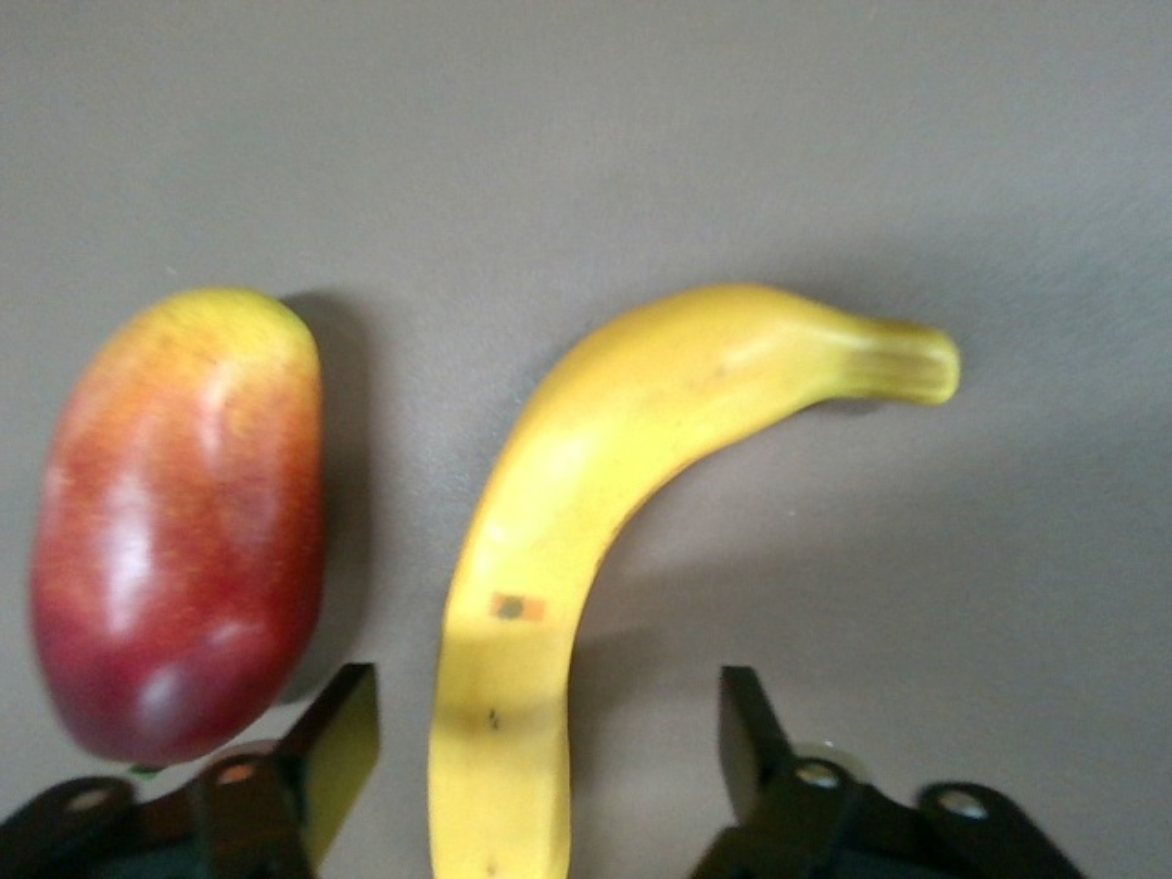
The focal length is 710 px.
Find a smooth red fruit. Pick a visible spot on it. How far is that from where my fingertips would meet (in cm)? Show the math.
Where the fingertips would meet: at (547, 715), depth ≈ 16.4 cm
Smooth red fruit: at (176, 550), depth ≈ 15.4 cm
Forward = object depth - fingertip depth = 15.4 - 16.4 = -1.0 cm
Right of the fingertips ≈ -8.1 cm
Down from the fingertips ≈ -4.0 cm
Straight-line distance = √(forward² + right² + down²) = √((-1.0)² + (-8.1)² + (-4.0)²) = 9.1 cm
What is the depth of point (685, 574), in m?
0.185
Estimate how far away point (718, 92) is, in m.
0.174
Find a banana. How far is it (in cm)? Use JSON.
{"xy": [693, 370], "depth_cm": 14.7}
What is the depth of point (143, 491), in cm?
15.2
